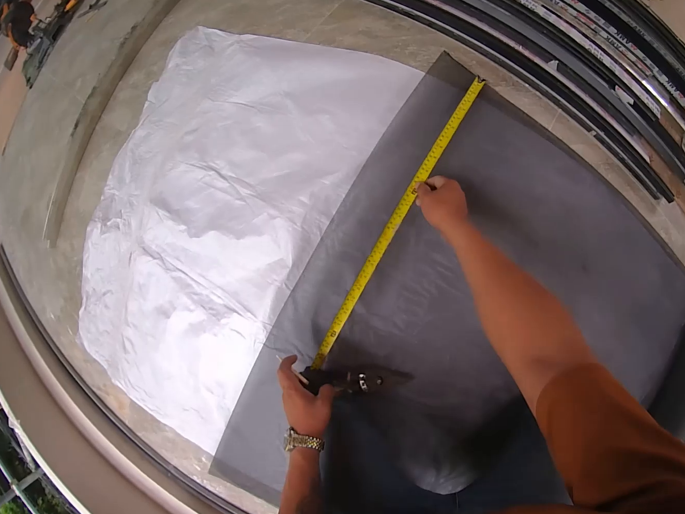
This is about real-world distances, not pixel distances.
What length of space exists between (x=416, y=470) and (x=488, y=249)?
22.90 inches

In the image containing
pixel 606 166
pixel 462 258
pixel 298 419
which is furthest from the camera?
pixel 606 166

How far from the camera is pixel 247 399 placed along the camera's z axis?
66.4cm

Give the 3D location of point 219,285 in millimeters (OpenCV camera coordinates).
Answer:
(-276, 60, 670)

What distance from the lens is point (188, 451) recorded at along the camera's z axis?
718 millimetres

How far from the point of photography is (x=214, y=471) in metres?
0.694

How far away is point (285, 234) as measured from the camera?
2.044 ft

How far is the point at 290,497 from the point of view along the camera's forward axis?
0.370 m

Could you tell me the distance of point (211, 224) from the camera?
66.8 centimetres

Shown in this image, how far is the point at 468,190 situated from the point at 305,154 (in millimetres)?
345

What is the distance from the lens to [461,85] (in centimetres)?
60.4

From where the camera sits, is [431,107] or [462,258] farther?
[431,107]

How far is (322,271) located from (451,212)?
0.951ft

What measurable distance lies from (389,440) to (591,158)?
0.801 m

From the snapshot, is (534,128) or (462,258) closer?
(462,258)

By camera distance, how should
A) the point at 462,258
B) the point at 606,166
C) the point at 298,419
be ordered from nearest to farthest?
1. the point at 462,258
2. the point at 298,419
3. the point at 606,166

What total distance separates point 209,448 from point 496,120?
1.087 meters

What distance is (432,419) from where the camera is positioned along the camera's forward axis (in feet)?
2.021

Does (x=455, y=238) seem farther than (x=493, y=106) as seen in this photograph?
No

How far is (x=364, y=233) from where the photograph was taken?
2.022 ft

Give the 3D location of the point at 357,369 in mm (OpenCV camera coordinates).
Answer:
(27, 231, 627)

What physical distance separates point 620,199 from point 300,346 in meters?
0.837

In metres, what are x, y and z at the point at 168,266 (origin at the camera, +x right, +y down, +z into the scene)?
(-0.426, 0.018, 0.689)
